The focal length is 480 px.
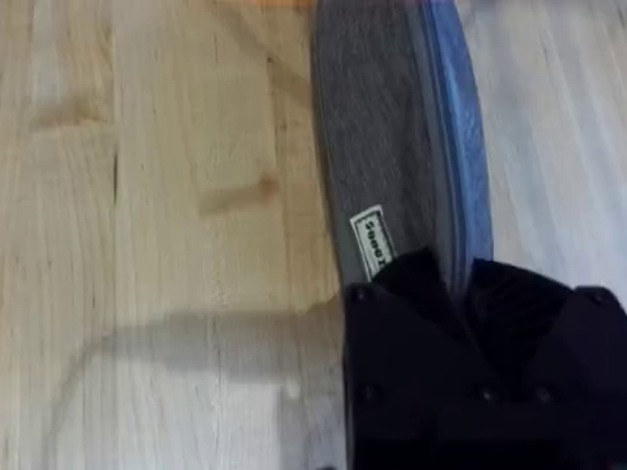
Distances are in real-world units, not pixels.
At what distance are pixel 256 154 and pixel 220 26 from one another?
92mm

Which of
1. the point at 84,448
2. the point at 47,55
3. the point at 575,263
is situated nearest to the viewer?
the point at 84,448

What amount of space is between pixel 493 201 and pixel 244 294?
156mm

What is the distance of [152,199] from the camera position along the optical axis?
0.27m

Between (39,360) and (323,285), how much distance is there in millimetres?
150

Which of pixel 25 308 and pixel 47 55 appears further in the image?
pixel 47 55

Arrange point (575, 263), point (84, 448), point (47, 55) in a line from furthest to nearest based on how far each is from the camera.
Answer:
point (47, 55)
point (575, 263)
point (84, 448)

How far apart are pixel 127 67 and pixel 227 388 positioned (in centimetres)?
20.0

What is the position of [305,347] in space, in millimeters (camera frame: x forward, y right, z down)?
(254, -4, 61)

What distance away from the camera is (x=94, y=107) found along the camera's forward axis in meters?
0.29

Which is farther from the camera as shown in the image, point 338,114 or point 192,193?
point 192,193

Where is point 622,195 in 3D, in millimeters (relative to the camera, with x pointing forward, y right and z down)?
(287, 191, -25)

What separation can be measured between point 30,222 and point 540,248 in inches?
11.37

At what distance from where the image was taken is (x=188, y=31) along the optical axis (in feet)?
1.00

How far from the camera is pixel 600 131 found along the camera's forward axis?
0.979 ft

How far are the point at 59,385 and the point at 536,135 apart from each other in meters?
0.31

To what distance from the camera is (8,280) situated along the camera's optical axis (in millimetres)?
259

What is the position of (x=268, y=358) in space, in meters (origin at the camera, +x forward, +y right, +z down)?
(0.252, -0.024, 0.065)

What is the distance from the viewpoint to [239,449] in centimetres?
24.0

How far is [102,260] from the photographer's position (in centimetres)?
26.3

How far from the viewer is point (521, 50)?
0.31 metres

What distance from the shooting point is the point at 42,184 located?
27.4cm

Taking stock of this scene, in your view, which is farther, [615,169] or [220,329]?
[615,169]
